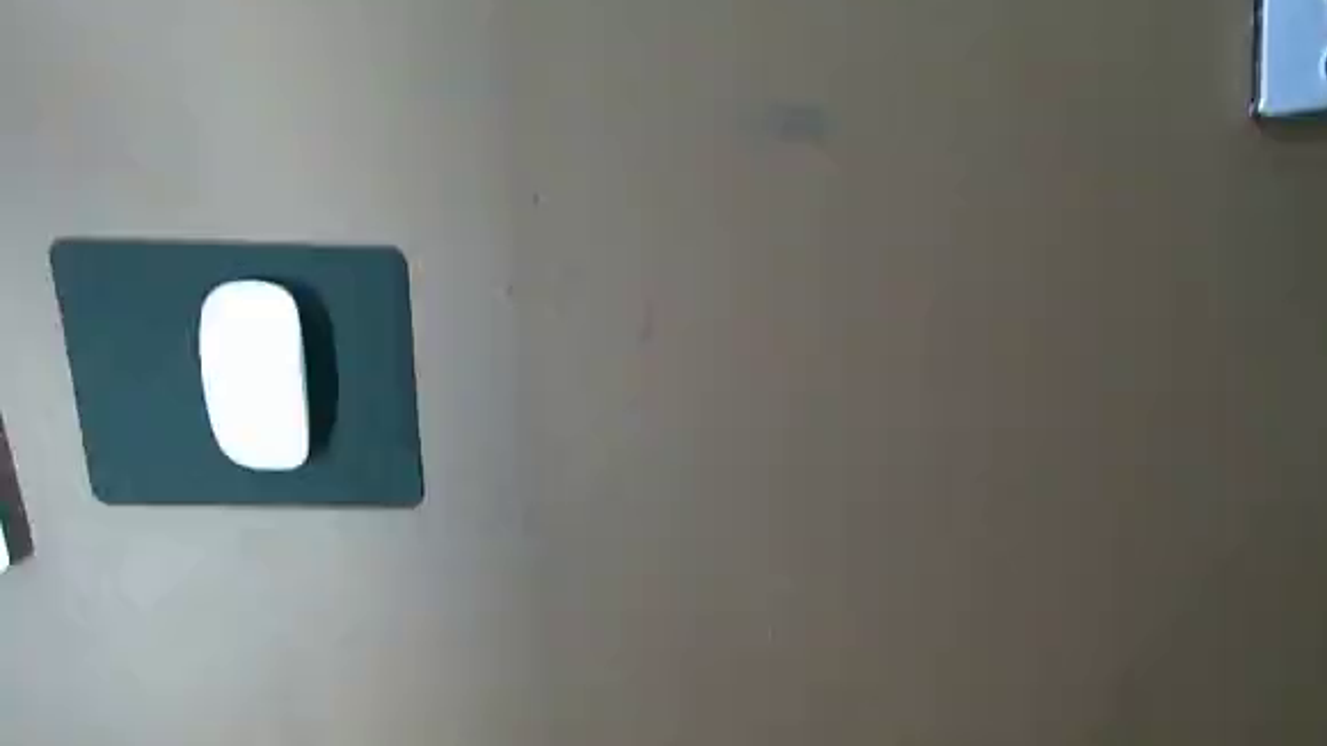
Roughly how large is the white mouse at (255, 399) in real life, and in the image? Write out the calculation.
True span ~ 11.4 cm
Edges: (244, 279), (262, 469)
Span in the image = sqrt((262 - 244)**2 + (469 - 279)**2) = 191 px
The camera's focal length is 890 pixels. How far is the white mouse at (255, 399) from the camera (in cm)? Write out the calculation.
Depth = focal length * true span / span in the image = 890 * 11.4 / 191 = 53.1 cm
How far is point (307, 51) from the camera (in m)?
0.499
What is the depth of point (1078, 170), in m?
0.534
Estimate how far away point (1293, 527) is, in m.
0.603
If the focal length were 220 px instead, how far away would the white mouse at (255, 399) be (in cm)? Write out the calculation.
Depth = focal length * true span / span in the image = 220 * 11.4 / 191 = 13.1 cm
